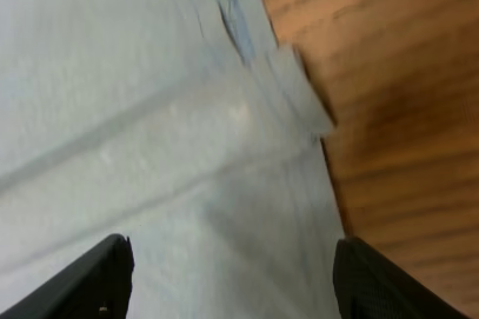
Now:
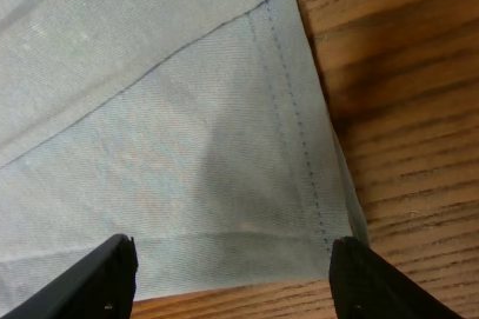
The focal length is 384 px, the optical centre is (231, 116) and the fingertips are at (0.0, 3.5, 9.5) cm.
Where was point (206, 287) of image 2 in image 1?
out of view
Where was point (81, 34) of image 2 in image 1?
[141, 165]
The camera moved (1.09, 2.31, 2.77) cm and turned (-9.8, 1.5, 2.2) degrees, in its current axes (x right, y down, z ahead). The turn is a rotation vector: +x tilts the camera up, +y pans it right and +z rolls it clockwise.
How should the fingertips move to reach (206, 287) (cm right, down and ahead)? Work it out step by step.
Same point in image 1: out of view, so can't triangulate
Depth ≈ 15.8 cm
Right of the camera = (x - centre x) × depth / focal length = (206 - 231) × 15.8 / 384 = -1.0 cm
Down from the camera = (y - centre y) × depth / focal length = (287 - 116) × 15.8 / 384 = 7.0 cm
From the fingertips = (right, down, depth) - fingertips = (-1.0, 7.0, 15.8) - (0.0, 3.5, 9.5) = (-1.0, 3.5, 6.3) cm
Is that point where the fingertips would close? no
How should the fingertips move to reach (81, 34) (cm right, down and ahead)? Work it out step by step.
Same point in image 1: (141, 165)
Lens distortion: small
Without the rotation = (141, 165) rotated by (9.8, -1.5, -2.2) degrees = (132, 103)
Disparity in y = 103 - 34 = 69 px
Pixels from centre = 103 - 116 = -13 px
Depth = (focal length × move down - pixels from centre × move ahead) / disparity = (384 × 2.31 - (-13) × 2.77) / 69 = (887.04 - (-36.01)) / 69 = 923.05 / 69 = 13.4 cm
Right of the camera = (x - centre x) × depth / focal length = (81 - 231) × 13.4 / 384 = -5.2 cm
Down from the camera = (y - centre y) × depth / focal length = (34 - 116) × 13.4 / 384 = -2.9 cm
From the fingertips = (right, down, depth) - fingertips = (-5.2, -2.9, 13.4) - (0.0, 3.5, 9.5) = (-5.2, -6.4, 3.9) cm
Is that point where the fingertips would close? no
